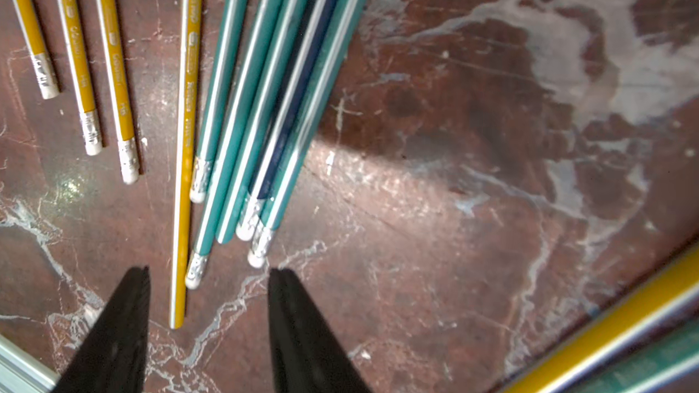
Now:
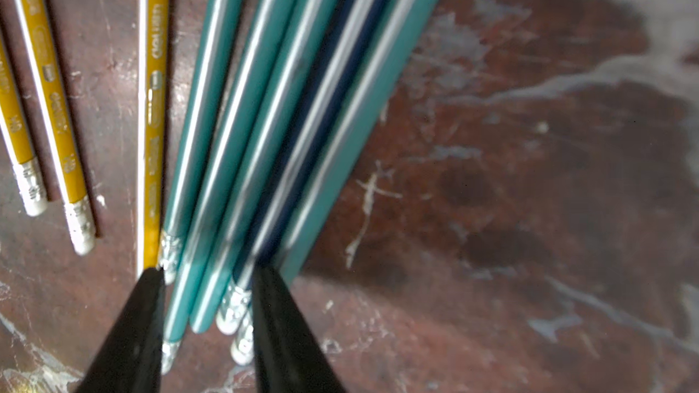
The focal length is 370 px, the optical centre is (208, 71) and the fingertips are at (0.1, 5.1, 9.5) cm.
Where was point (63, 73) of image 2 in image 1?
[122, 40]
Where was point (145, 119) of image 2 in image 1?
[184, 69]
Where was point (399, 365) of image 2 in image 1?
[370, 255]
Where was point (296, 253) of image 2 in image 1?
[293, 165]
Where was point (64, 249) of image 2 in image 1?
[112, 187]
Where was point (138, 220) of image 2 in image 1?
[176, 152]
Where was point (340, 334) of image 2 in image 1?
[325, 234]
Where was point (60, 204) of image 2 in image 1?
[112, 146]
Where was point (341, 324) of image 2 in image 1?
[325, 225]
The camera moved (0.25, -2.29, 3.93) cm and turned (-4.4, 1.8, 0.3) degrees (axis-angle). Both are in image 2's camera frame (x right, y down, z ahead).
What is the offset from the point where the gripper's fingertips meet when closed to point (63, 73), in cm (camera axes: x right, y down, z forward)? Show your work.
Match in image 1: (122, 40)
Lens distortion: small
Corrected for the turn = (122, 40) rotated by (4.4, -1.8, -0.3) degrees = (109, 11)
Parallax in y = 11 − 73 = -62 px
Pixels from centre = 11 − 71 = -60 px
Depth = (focal length × move down − pixels from centre × move ahead) / parallax = (370 × (-2.29) − (-60) × 3.93) / (-62) = (-847.3 − (-235.8)) / (-62) = -611.5 / (-62) = 9.9 cm
Right of the camera = (x − centre x) × depth / focal length = (63 − 208) × 9.9 / 370 = -3.9 cm
Down from the camera = (y − centre y) × depth / focal length = (73 − 71) × 9.9 / 370 = 0.1 cm
From the fingertips = (right, down, depth) − fingertips = (-3.9, 0.1, 9.9) − (0.1, 5.1, 9.5) = (-4.0, -5.0, 0.4) cm
Between the fingers? no
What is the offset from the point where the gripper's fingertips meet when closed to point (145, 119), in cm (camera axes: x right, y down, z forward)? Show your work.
Match in image 1: (184, 69)
Lens distortion: small
Corrected for the turn = (184, 69) rotated by (4.4, -1.8, -0.3) degrees = (172, 41)
Parallax in y = 41 − 119 = -78 px
Pixels from centre = 41 − 71 = -30 px
Depth = (focal length × move down − pixels from centre × move ahead) / parallax = (370 × (-2.29) − (-30) × 3.93) / (-78) = (-847.3 − (-117.9)) / (-78) = -729.4 / (-78) = 9.4 cm
Right of the camera = (x − centre x) × depth / focal length = (145 − 208) × 9.4 / 370 = -1.6 cm
Down from the camera = (y − centre y) × depth / focal length = (119 − 71) × 9.4 / 370 = 1.2 cm
From the fingertips = (right, down, depth) − fingertips = (-1.6, 1.2, 9.4) − (0.1, 5.1, 9.5) = (-1.7, -3.9, -0.1) cm
Between the fingers? no
